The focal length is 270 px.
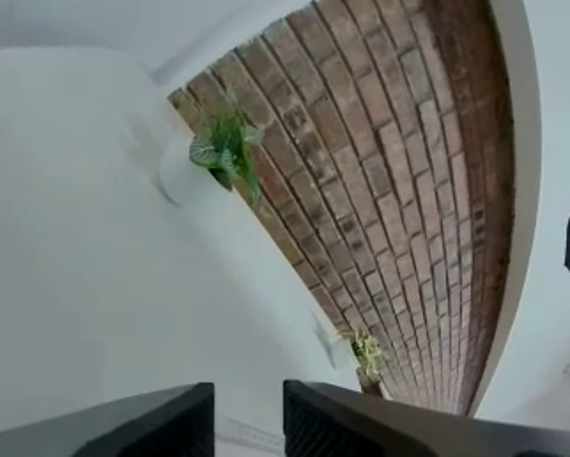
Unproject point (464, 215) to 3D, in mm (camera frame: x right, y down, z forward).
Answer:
(561, -49, 778)

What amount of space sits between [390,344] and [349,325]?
310mm

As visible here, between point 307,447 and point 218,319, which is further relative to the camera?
point 218,319

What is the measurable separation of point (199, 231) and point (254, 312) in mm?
94

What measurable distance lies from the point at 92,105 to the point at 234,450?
25.2cm

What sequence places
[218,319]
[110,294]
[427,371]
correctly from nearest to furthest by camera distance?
[110,294]
[218,319]
[427,371]

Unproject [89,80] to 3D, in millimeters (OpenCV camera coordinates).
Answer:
(-150, -122, 166)

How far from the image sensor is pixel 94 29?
246 mm

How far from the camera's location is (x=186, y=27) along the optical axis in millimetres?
276

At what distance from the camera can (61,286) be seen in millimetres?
84

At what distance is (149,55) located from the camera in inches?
11.19

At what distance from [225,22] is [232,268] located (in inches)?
12.47

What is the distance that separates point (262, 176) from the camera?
2.001 feet

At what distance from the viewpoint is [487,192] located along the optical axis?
2.444ft

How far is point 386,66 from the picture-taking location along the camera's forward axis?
0.522 metres

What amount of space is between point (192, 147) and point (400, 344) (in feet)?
4.228

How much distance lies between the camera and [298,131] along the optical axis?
0.569 metres

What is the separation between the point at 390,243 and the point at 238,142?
2.334 feet

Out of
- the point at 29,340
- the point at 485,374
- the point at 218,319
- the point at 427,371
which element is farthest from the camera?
the point at 485,374

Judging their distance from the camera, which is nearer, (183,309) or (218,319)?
(183,309)

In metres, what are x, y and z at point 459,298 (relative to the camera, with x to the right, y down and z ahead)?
(0.740, 0.277, 1.024)

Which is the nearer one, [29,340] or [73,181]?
[29,340]

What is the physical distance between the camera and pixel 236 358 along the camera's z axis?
17.8 centimetres
